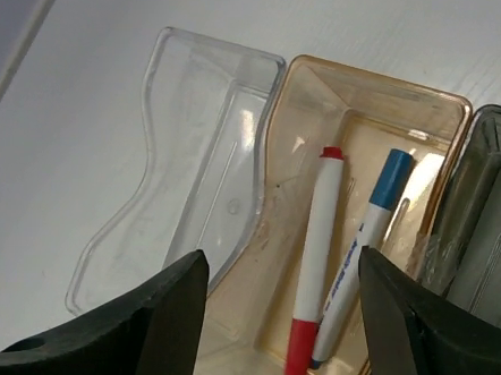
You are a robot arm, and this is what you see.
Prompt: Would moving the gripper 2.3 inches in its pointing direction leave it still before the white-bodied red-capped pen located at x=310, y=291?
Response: No.

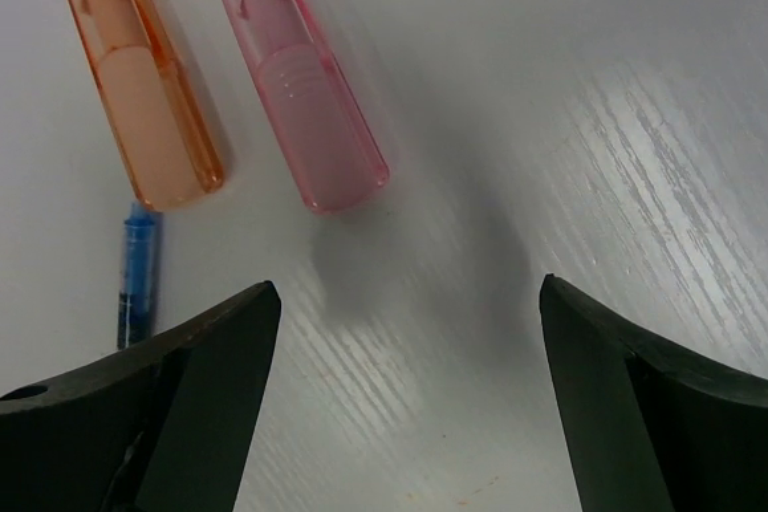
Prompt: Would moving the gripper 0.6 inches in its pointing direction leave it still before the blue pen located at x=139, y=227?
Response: Yes.

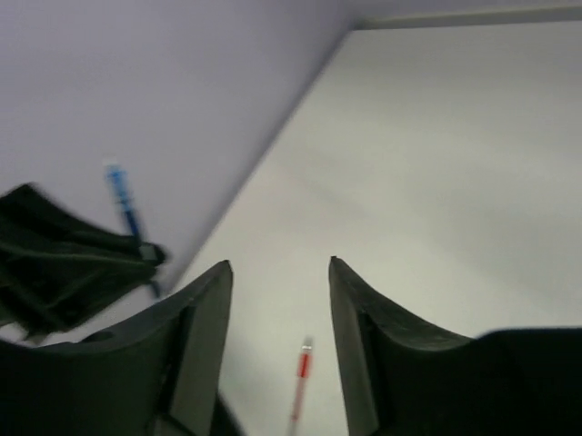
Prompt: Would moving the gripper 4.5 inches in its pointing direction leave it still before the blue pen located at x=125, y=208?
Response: No.

